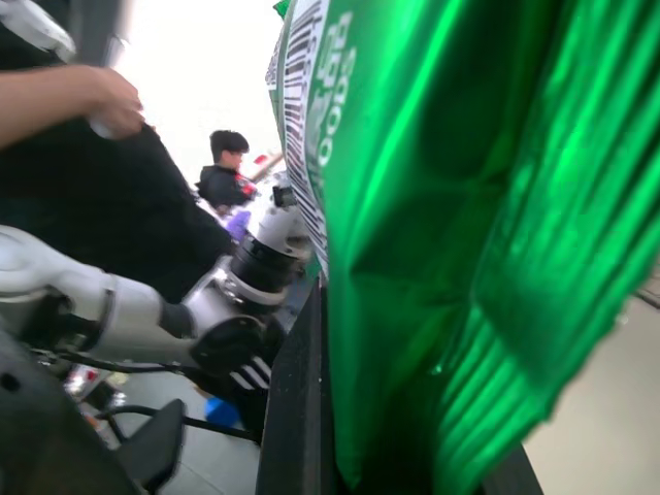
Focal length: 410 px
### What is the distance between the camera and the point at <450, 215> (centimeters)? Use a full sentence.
The z-distance from the camera to the point at <450, 215> is 5.4 centimeters.

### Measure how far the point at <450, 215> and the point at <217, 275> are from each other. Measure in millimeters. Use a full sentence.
The real-world distance between the point at <450, 215> and the point at <217, 275> is approximately 319 millimeters.

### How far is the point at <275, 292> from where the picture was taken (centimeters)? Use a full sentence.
Looking through the camera, the point at <275, 292> is about 35.4 centimeters away.

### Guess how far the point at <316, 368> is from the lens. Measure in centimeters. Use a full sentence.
The point at <316, 368> sits 6.5 centimeters from the camera.

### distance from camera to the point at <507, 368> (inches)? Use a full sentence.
The point at <507, 368> appears at a camera distance of 2.1 inches.

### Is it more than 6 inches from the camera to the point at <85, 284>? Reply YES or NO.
YES.

